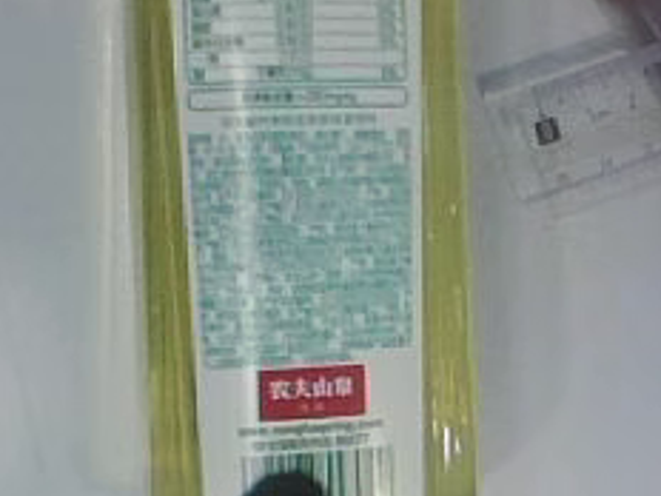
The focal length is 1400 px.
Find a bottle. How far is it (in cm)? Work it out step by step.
Position in the image: (297, 124)
Edges: (136, 85), (460, 73)
Size in pixels = √((460 - 136)² + (85 - 73)²) = 324 px
Real size ≈ 5.7 cm
Depth = focal length × real size / size in pixels = 1400 × 5.7 / 324 = 24.6 cm
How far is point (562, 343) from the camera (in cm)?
31.4
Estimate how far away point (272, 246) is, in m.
0.240
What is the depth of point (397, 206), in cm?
24.5
